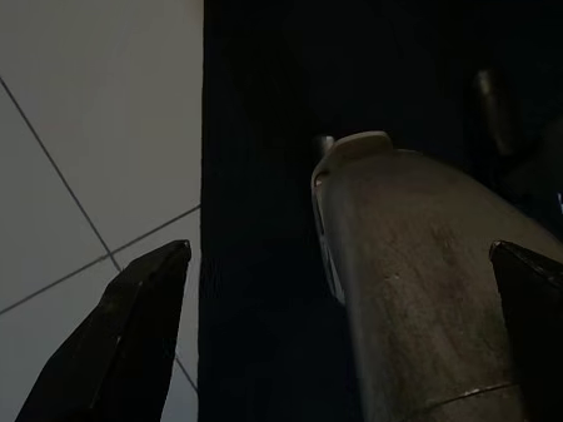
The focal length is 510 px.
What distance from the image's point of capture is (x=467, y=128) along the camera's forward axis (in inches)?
24.09

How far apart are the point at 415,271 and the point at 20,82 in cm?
60.4

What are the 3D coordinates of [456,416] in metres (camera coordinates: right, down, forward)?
(0.035, 0.041, 0.100)

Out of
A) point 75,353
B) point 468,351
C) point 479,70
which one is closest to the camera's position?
point 75,353

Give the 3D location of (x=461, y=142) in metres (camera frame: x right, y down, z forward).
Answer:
(0.220, -0.084, 0.614)

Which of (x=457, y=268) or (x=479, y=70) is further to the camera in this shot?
(x=479, y=70)

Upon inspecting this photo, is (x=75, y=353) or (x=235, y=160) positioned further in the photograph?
(x=235, y=160)

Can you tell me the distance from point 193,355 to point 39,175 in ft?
0.96

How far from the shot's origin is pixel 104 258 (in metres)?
0.64

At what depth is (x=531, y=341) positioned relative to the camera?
0.301 ft

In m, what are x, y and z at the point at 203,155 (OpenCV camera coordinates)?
(-0.094, -0.066, 0.615)

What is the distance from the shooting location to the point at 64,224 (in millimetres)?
638

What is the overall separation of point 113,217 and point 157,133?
0.12 metres

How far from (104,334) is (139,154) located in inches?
22.44

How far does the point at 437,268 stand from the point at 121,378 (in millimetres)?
87

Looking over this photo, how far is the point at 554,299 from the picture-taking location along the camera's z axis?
0.272 feet

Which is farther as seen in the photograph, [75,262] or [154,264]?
[75,262]

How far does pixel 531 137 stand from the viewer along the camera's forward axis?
61.0 centimetres

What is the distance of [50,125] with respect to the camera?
61.5 cm

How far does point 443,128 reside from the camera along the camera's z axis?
609 millimetres

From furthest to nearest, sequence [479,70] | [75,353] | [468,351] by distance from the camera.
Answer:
1. [479,70]
2. [468,351]
3. [75,353]

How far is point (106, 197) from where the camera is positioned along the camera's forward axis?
0.63 metres

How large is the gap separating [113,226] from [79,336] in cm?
58.7
